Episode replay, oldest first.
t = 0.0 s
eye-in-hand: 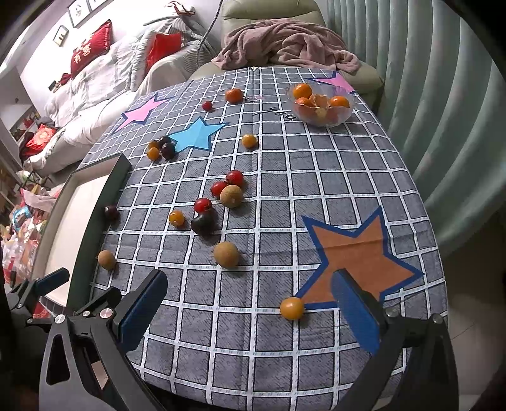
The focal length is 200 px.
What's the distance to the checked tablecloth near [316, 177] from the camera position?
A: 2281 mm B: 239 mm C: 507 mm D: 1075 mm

B

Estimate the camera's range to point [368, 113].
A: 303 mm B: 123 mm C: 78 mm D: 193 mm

A

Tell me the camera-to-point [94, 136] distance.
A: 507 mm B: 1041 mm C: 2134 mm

B

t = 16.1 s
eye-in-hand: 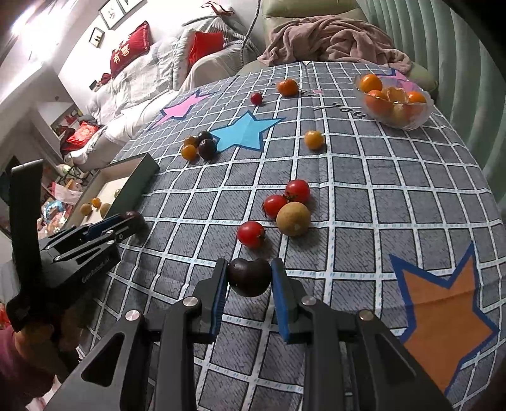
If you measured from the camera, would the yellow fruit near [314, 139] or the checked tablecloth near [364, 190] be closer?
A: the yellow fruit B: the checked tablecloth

B

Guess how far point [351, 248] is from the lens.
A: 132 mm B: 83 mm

A

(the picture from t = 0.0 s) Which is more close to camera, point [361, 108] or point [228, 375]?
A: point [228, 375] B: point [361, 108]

A

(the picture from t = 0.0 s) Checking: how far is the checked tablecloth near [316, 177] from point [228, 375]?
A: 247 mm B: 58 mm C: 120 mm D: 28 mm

A

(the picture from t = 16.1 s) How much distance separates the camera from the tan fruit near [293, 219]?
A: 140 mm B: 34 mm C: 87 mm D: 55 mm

A

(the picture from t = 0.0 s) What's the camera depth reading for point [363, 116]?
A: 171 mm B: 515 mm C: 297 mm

C

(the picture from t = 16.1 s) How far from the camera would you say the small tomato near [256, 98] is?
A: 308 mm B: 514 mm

A

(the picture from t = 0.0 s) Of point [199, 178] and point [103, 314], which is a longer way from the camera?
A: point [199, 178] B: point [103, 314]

A

